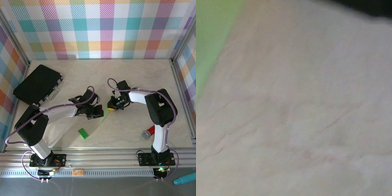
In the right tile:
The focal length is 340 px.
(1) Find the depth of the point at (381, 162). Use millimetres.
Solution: About 261 mm.
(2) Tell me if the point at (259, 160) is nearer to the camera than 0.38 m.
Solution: Yes.
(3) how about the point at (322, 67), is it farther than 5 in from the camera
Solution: Yes.
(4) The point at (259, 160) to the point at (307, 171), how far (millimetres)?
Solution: About 41 mm.
